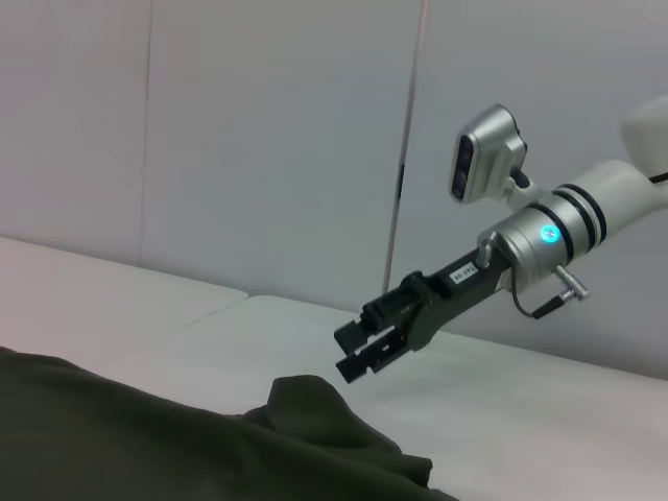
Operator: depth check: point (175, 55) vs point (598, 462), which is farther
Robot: point (175, 55)
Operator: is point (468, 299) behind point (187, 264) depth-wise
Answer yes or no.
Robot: no
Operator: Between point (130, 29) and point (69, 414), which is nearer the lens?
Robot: point (69, 414)
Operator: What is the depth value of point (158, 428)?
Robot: ~45.7 centimetres
